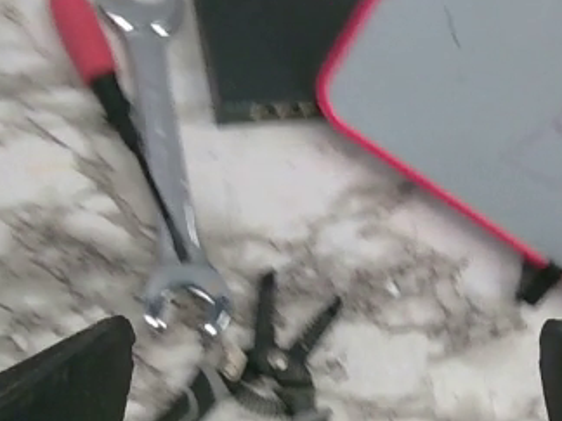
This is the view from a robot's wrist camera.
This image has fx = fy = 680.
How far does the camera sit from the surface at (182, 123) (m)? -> 0.39 metres
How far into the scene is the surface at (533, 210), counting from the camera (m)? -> 0.37 metres
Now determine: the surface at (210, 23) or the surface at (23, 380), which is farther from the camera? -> the surface at (210, 23)
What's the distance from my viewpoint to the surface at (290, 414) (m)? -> 0.34 metres
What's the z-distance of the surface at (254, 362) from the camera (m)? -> 0.34 metres
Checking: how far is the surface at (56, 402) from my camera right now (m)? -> 0.11 metres
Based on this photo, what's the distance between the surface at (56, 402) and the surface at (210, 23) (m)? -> 0.31 metres
